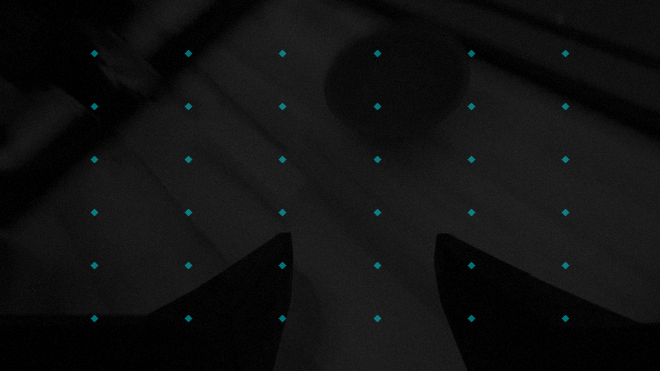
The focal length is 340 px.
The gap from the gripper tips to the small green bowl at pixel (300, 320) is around 25.2 centimeters.
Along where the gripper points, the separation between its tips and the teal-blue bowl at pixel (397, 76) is 32.4 centimeters.
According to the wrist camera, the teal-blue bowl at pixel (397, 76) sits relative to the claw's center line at 3.9 centimeters up.
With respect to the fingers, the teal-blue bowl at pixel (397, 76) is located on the right.
